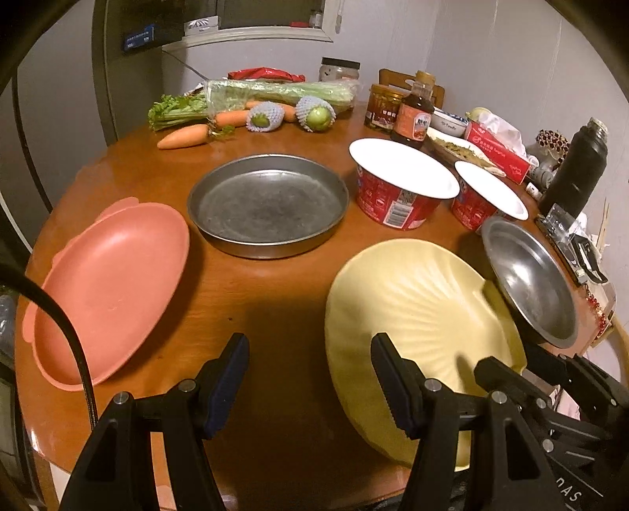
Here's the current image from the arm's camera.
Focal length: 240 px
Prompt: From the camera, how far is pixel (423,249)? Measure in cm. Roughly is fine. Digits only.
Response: 16

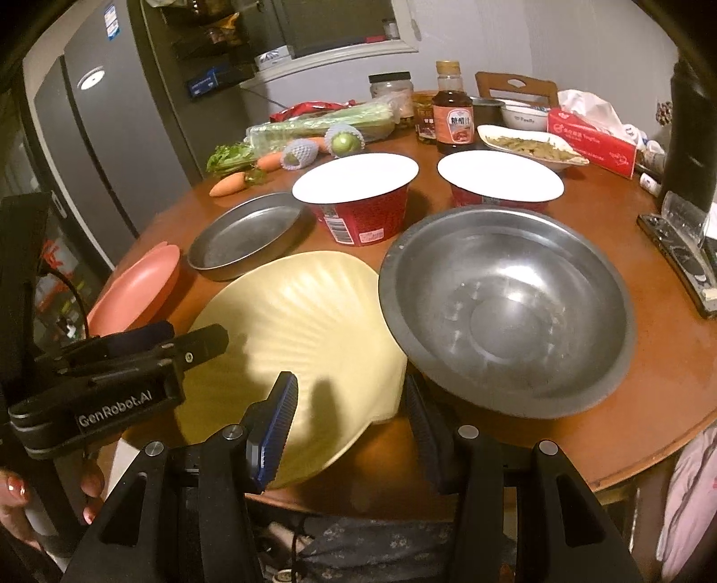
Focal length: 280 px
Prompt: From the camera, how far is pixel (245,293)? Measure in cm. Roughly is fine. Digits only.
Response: 19

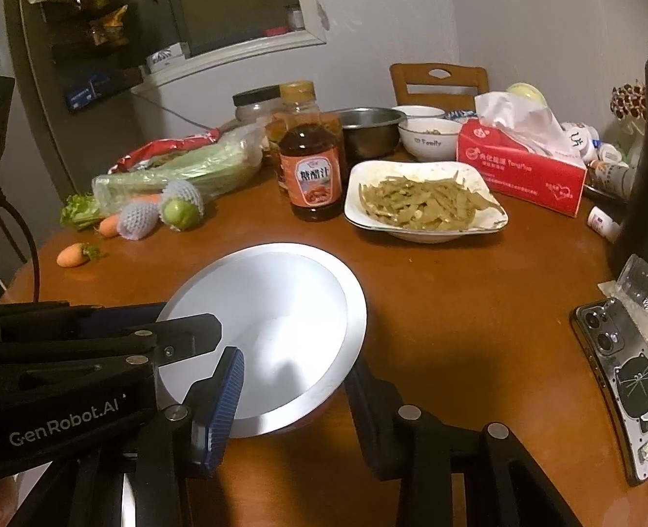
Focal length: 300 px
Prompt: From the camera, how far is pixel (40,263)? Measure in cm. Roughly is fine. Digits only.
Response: 38

